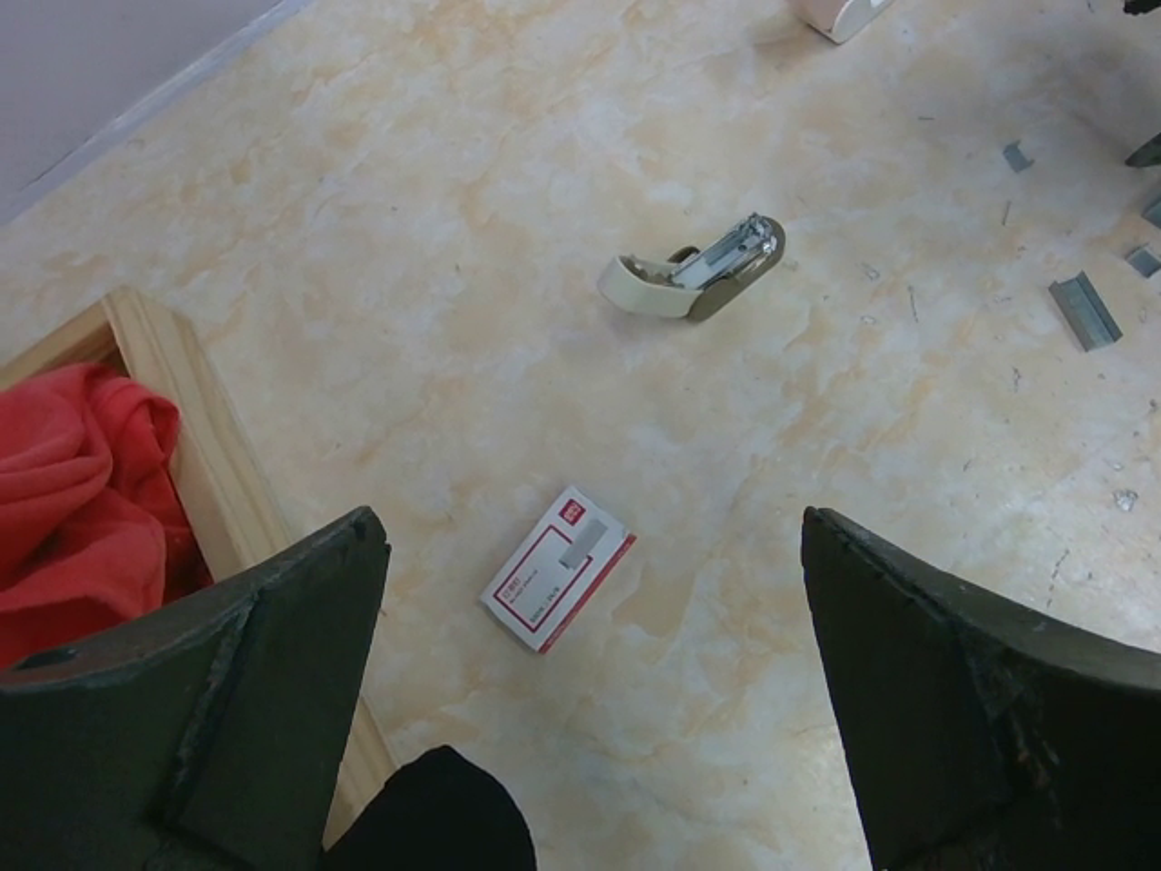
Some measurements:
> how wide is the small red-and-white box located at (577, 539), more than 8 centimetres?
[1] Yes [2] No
[2]
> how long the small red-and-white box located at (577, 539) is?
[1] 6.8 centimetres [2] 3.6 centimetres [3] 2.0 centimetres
[1]
